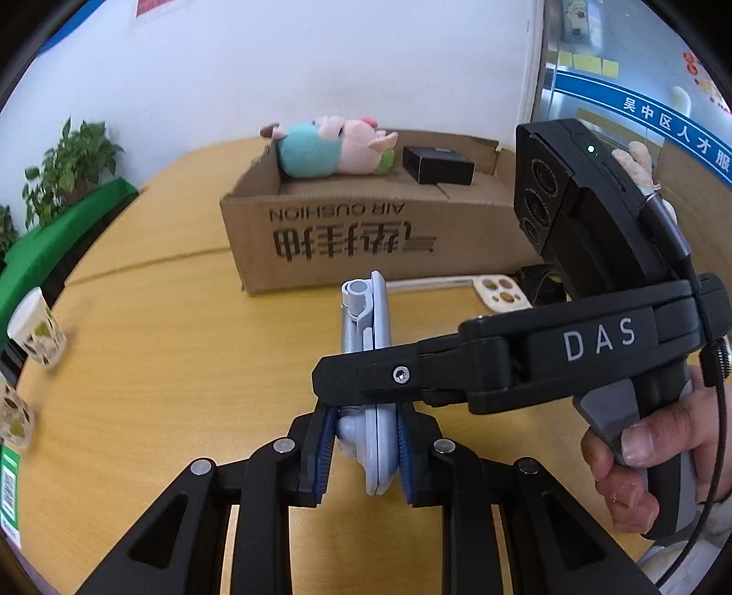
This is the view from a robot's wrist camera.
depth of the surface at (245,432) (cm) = 15
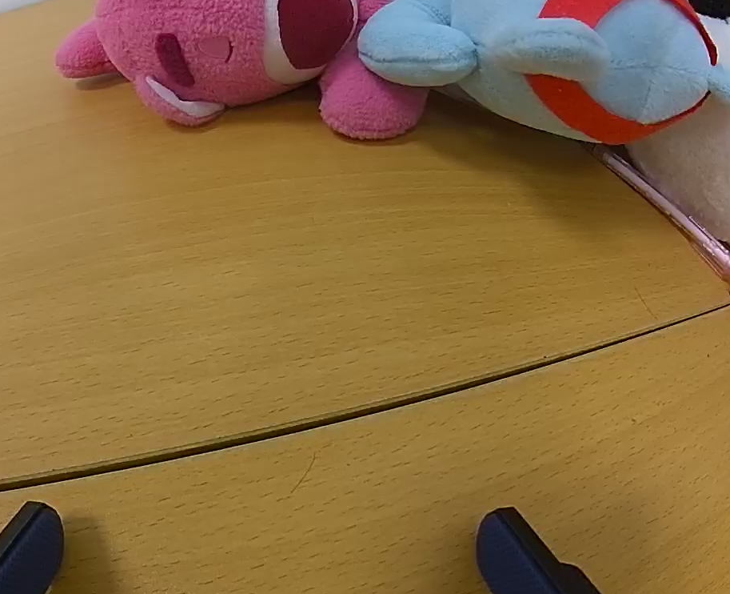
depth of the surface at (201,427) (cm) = 12
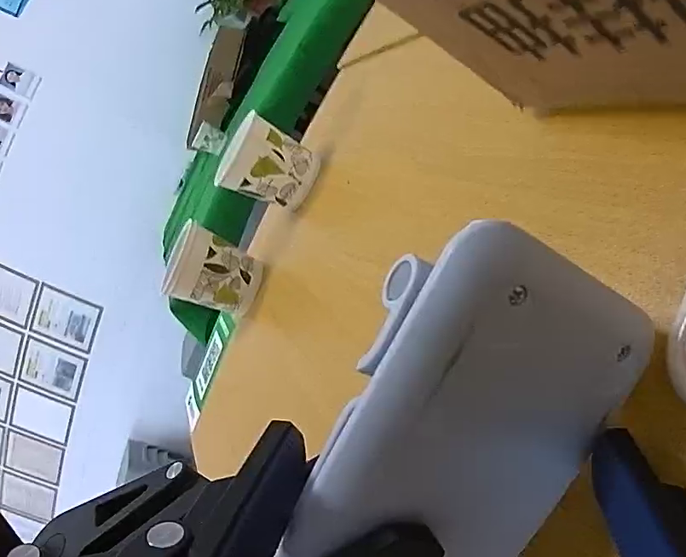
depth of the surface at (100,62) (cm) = 198
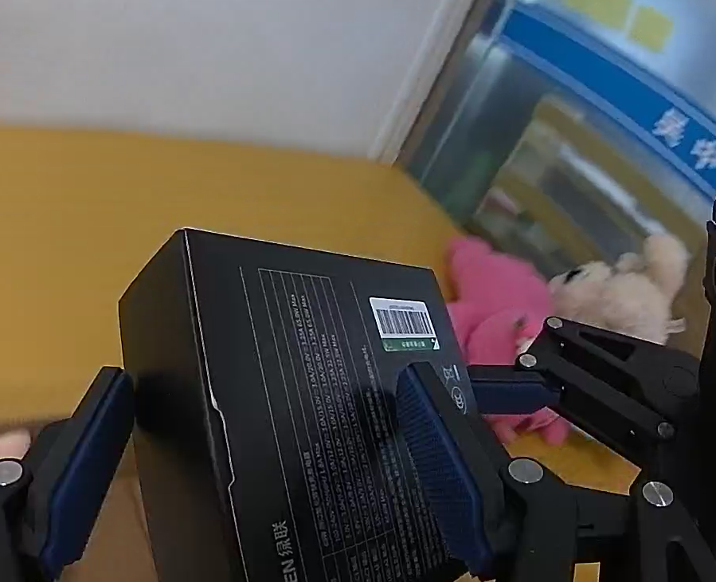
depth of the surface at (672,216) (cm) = 69
